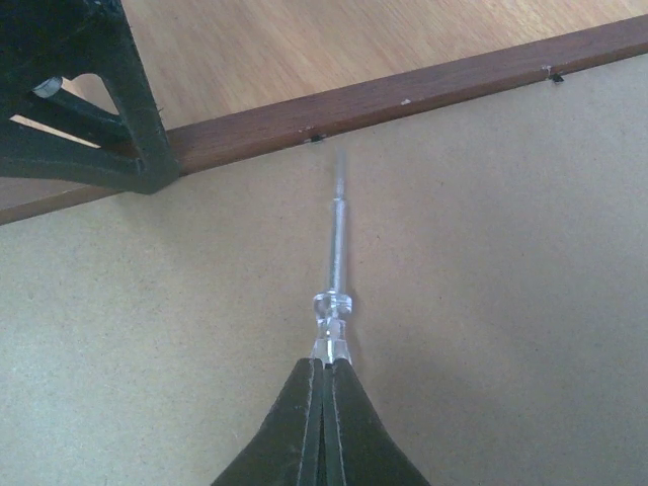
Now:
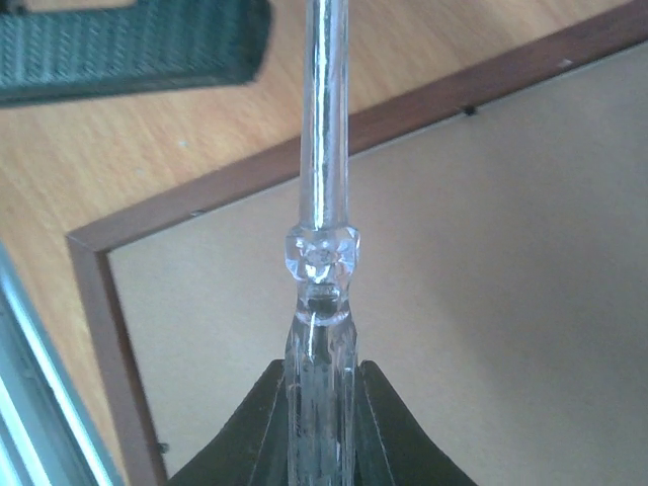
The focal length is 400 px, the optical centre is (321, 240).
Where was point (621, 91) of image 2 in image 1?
[453, 136]
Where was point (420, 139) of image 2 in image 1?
[261, 163]
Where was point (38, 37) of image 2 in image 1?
moved
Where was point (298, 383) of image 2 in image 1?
on the gripper
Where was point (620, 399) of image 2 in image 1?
[484, 466]
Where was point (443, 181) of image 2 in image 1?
[284, 209]
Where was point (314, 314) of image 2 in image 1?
moved
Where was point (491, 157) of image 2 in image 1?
[336, 187]
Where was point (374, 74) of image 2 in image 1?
[216, 98]
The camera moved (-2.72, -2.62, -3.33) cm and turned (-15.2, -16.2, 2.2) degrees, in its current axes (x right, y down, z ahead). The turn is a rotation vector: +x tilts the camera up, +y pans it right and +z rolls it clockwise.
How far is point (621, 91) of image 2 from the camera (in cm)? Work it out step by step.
Match in image 1: (453, 136)
Lens distortion: small
Corrected for the turn = (453, 136) rotated by (15.2, 16.2, -2.2) degrees = (617, -28)
Parallax in y = -28 - 91 = -119 px
Pixels from centre = -28 - 240 = -268 px
Depth = (focal length × move down - pixels from centre × move ahead) / parallax = (400 × (-2.62) - (-268) × (-3.33)) / (-119) = (-1048 - 892.44) / (-119) = -1940.44 / (-119) = 16.3 cm
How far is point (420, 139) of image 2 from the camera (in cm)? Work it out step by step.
Match in image 1: (261, 163)
Lens distortion: small
Corrected for the turn = (261, 163) rotated by (15.2, 16.2, -2.2) degrees = (370, 44)
Parallax in y = 44 - 139 = -95 px
Pixels from centre = 44 - 240 = -196 px
Depth = (focal length × move down - pixels from centre × move ahead) / parallax = (400 × (-2.62) - (-196) × (-3.33)) / (-95) = (-1048 - 652.68) / (-95) = -1700.68 / (-95) = 17.9 cm
